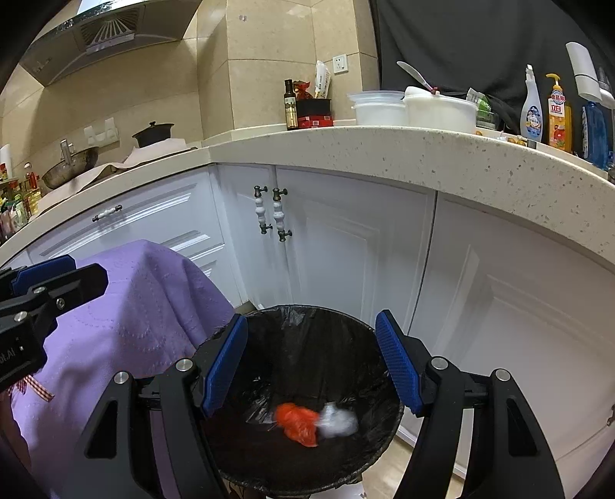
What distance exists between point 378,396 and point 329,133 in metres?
0.351

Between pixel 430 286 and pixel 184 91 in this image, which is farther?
pixel 184 91

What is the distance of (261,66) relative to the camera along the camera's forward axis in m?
0.722

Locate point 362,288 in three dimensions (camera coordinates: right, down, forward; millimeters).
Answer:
(89, 51, 398)

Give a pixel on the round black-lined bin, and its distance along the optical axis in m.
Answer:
(308, 319), 0.354 m

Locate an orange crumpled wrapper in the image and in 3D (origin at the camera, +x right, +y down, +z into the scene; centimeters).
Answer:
[298, 422], at (-1.9, 24.8, 29.3)

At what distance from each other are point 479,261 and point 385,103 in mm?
532

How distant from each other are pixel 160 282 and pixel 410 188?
1.256ft

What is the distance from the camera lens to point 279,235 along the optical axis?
50.4cm

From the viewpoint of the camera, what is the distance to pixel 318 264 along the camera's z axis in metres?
0.479

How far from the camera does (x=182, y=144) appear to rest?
75.1 cm

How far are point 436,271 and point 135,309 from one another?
36.5cm

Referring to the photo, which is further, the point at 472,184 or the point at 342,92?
the point at 342,92

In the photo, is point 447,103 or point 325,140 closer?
point 325,140

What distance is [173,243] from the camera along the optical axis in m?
0.746

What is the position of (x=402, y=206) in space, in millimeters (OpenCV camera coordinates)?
(114, -66, 274)

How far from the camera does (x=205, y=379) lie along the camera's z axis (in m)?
0.069

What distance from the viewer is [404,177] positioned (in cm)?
22.3

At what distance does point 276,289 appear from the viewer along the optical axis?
2.341 feet
